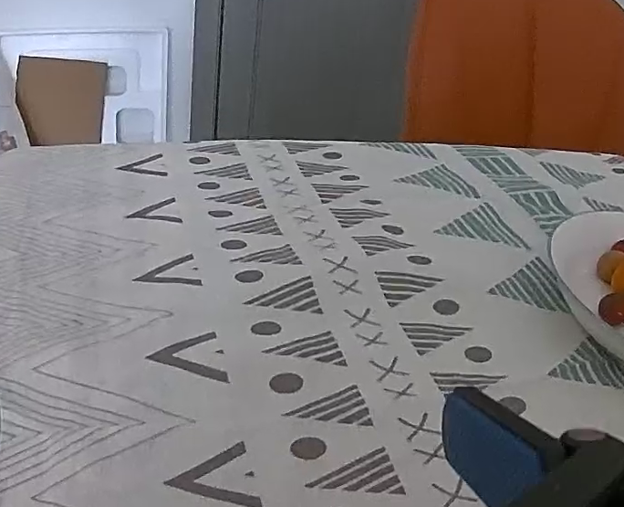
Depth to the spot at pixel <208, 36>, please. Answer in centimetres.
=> 174.0
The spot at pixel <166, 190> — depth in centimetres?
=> 54.4
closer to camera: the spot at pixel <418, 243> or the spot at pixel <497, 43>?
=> spot at pixel <418, 243>
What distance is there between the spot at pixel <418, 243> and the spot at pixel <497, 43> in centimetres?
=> 53.5
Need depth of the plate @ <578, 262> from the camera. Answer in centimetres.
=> 48.5
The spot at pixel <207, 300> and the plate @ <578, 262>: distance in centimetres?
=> 27.5
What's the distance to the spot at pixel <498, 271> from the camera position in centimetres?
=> 49.6
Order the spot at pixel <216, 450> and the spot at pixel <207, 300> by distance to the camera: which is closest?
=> spot at pixel <216, 450>
